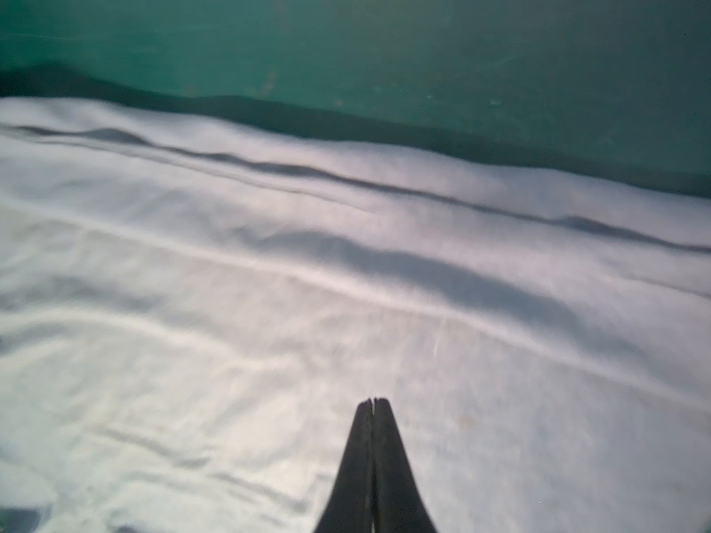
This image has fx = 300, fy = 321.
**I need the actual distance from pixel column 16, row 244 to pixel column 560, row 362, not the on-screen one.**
about 329 millimeters

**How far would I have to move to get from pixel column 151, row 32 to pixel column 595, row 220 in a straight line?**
about 208 millimeters

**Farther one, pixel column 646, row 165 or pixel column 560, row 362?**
pixel column 560, row 362

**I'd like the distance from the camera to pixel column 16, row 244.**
about 204 millimeters

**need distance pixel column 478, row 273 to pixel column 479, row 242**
about 14 millimeters

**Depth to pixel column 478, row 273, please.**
about 133 millimeters

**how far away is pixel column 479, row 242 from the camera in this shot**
about 128 millimeters

